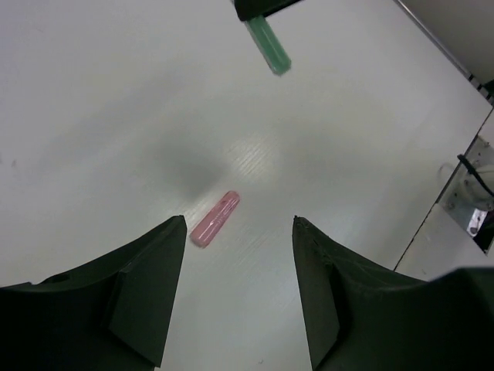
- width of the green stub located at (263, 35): 1.3 cm.
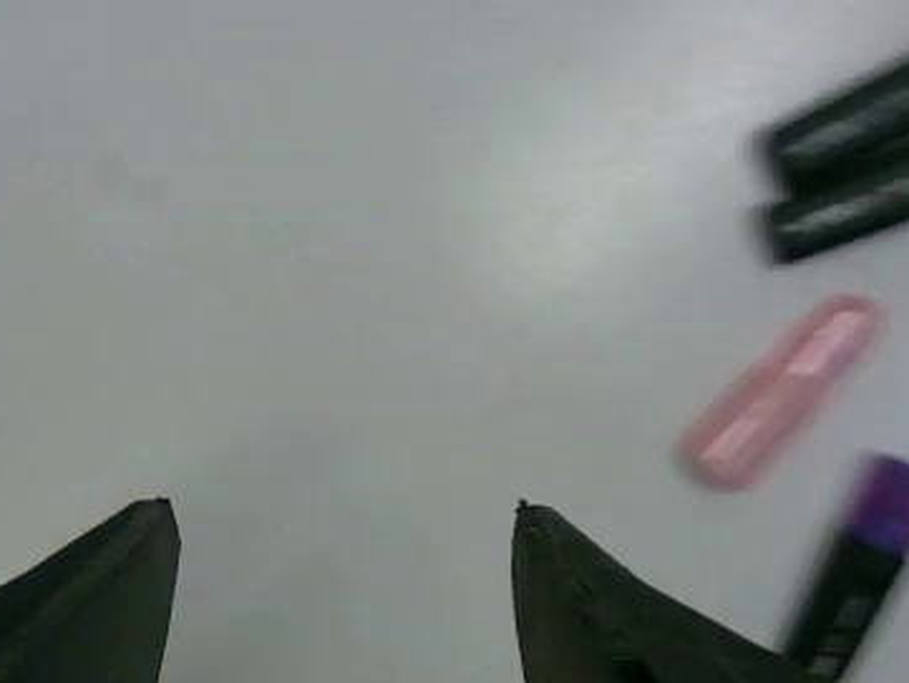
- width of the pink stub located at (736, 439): 2.7 cm.
